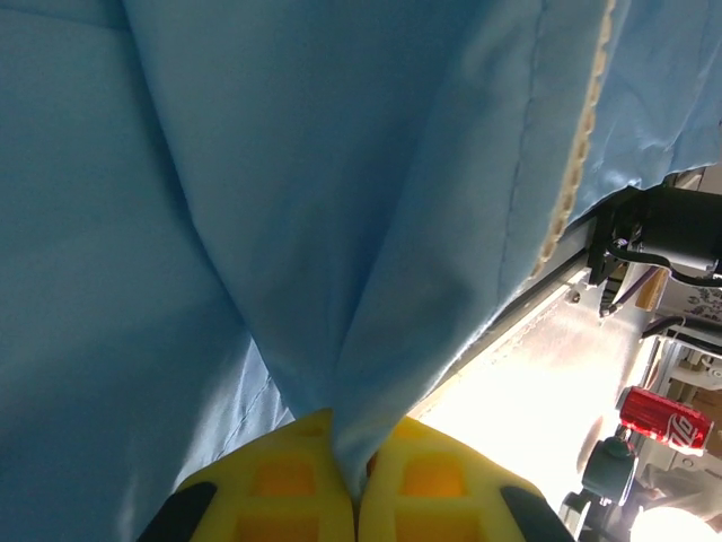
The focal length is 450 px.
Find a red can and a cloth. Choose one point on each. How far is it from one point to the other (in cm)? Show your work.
Red can: pixel (648, 412), depth ≈ 67.7 cm
Cloth: pixel (269, 200), depth ≈ 9.7 cm
Gap across the image ≈ 52.5 cm
Depth gap = 67.7 - 9.7 = 58.0 cm
Total distance = √(gap across the image² + depth gap²) = √(52.5² + 58.0²) = 78.2 cm
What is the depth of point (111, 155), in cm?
8.2
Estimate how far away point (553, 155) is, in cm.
6.9
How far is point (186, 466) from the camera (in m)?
0.12
